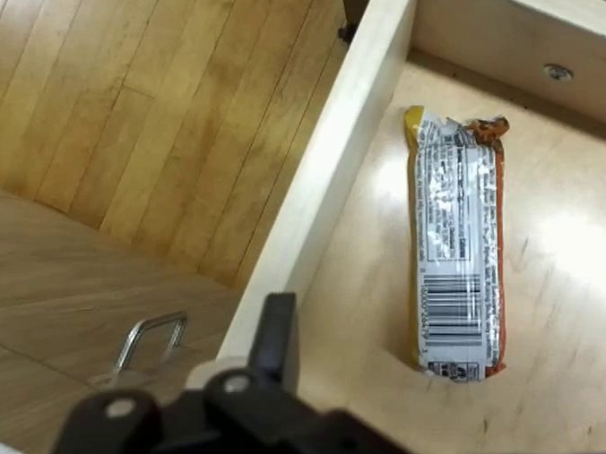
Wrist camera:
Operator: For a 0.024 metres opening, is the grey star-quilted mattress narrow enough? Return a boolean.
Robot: There isn't a grey star-quilted mattress in this view.
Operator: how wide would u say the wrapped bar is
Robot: 0.040 metres
